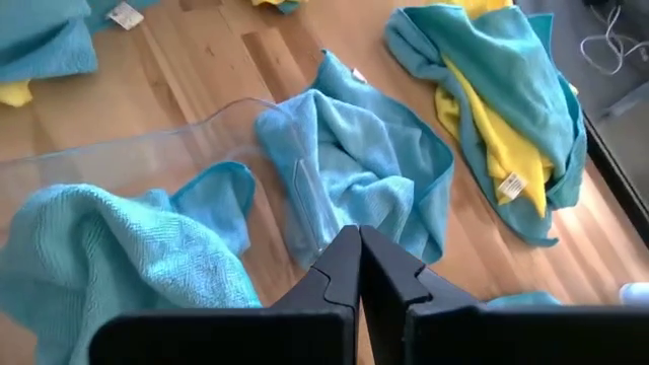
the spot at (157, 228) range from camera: 21 centimetres
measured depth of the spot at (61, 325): 18 centimetres
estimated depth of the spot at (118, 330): 3 centimetres
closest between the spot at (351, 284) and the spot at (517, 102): the spot at (351, 284)
